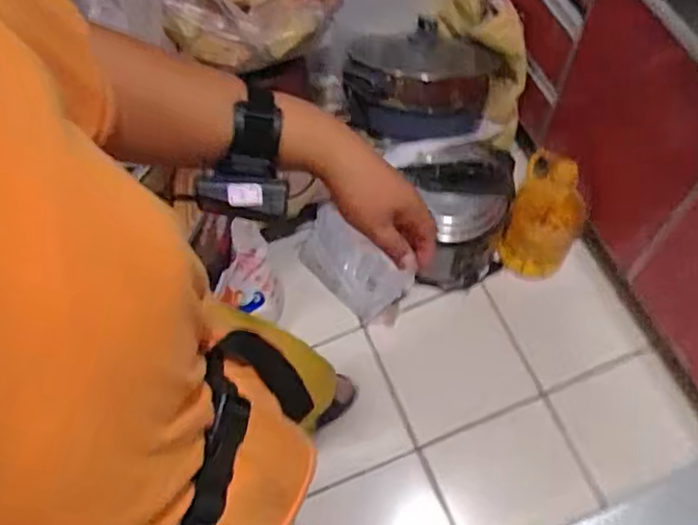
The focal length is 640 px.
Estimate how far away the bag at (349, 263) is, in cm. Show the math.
Endpoints: (308, 230), (397, 306)
Physical span ≈ 27.0 cm
Span in the image = sqrt((397 - 308)^2 + (306 - 230)^2) = 117 px
Depth = focal length * physical span / span in the image = 640 * 27.0 / 117 = 147.7 cm
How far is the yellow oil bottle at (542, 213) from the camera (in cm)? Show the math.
Endpoints: (570, 158), (523, 277)
Physical span ≈ 27.8 cm
Span in the image = sqrt((570 - 523)^2 + (277 - 158)^2) = 128 px
Depth = focal length * physical span / span in the image = 640 * 27.8 / 128 = 139.0 cm
